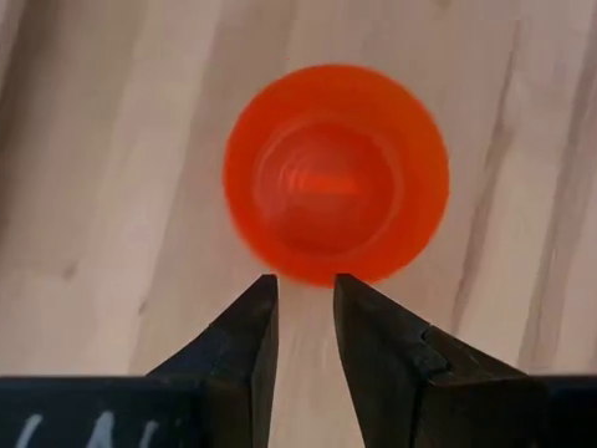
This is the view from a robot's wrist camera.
Q1. More than 100 millimeters between the camera and the spot at pixel (560, 209)? Reply YES or NO.
A1. YES

Q2. Find the distance between the spot at pixel (315, 112) and the camera. I need it in mm.
A2. 245 millimeters or so.

Q3. Camera distance of the spot at pixel (138, 252) in mm?
A3. Maybe 242 millimeters.

Q4. Camera distance of the spot at pixel (499, 191) in mm?
A4. Close to 266 millimeters.

